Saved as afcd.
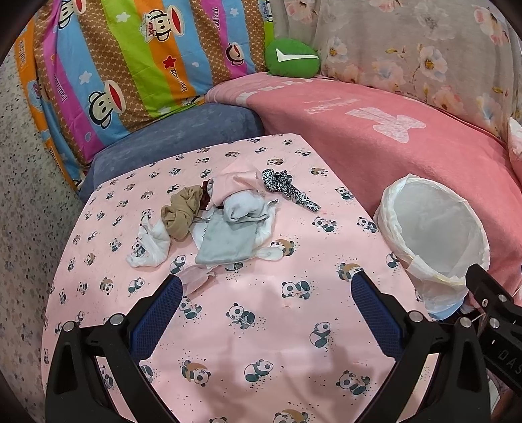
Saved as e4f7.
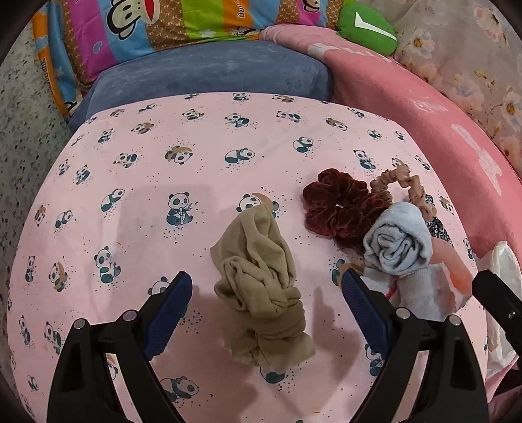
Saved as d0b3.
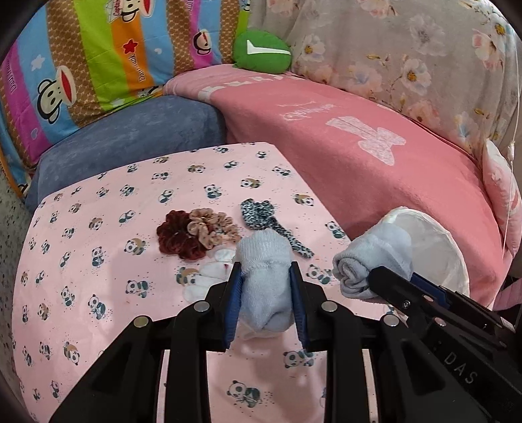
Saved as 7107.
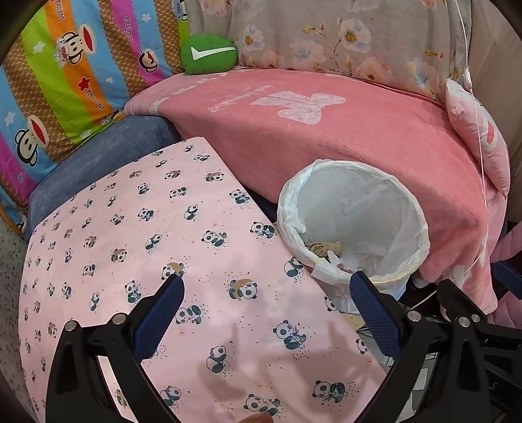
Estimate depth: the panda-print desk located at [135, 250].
Close to 28.3 centimeters.
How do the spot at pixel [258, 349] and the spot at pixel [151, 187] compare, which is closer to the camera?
The spot at pixel [258, 349], I think.
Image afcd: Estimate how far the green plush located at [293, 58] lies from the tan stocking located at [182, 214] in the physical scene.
Straight line: 122.5 centimeters.
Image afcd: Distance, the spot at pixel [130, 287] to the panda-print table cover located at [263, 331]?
That's roughly 21.2 centimeters.
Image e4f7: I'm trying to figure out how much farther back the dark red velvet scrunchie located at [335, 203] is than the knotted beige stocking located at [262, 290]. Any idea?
6.8 centimeters more distance.
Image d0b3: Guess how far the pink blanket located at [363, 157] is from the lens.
Maybe 42.1 centimeters.
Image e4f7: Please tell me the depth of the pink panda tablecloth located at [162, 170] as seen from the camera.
It's roughly 20.2 centimeters from the lens.
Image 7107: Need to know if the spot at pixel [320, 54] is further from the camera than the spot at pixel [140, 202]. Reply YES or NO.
YES
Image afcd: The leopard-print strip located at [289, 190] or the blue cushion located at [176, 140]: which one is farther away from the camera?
That would be the blue cushion.
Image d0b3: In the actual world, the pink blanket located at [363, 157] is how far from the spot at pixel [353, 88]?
That's roughly 74.5 centimeters.
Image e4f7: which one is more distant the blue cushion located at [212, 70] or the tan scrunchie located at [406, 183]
My answer is the blue cushion.
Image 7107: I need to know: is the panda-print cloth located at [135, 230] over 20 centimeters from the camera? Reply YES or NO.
YES
